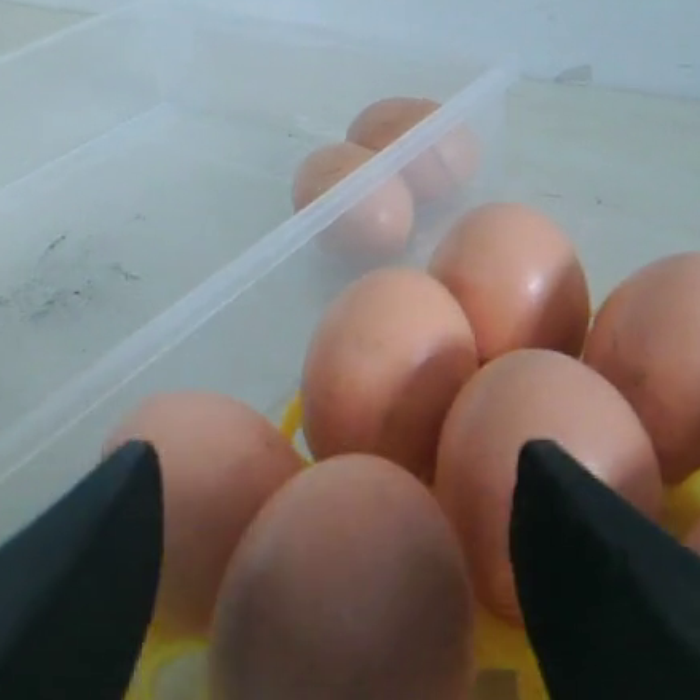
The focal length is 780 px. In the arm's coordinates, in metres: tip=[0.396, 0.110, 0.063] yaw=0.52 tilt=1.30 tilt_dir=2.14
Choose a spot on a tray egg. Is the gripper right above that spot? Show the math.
Tray egg: at (342, 574)
Going straight down, the gripper lands at: (340, 494)
Gap right in the picture ~ 0.000 m
Gap up in the picture ~ -0.013 m
Picture right, in the arm's axes = (cos(yaw), sin(yaw)) = (cos(0.52), sin(0.52)) = (0.868, 0.497)
Picture up, in the arm's axes = (-sin(yaw), cos(yaw)) = (-0.497, 0.868)
Move = gap right * picture right + gap up * picture up = 0.000 * (0.868, 0.497) + (-0.013) * (-0.497, 0.868) = (0.006, -0.011) m
New position = tip + move = (0.396, 0.110) + (0.006, -0.011) = (0.402, 0.099) m
Length of the move = sqrt(0.006**2 + (-0.011)**2) = 0.013 m
Lined up (within 0.02 m)? 0.013 < 0.02, so yes
